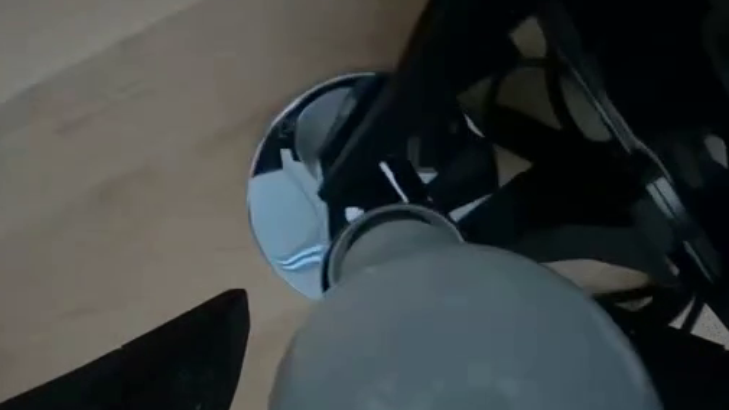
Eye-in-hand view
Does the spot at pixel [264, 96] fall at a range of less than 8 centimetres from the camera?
nope
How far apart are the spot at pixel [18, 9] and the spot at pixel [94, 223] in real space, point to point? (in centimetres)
Best guess: 8.4 centimetres.
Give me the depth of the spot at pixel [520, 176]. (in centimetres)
16.7 centimetres.
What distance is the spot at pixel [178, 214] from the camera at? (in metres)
Maybe 0.197 metres.
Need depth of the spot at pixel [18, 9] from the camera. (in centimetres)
The depth is 16.7 centimetres.
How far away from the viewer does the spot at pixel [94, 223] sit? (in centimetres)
The spot at pixel [94, 223] sits about 19.5 centimetres away.
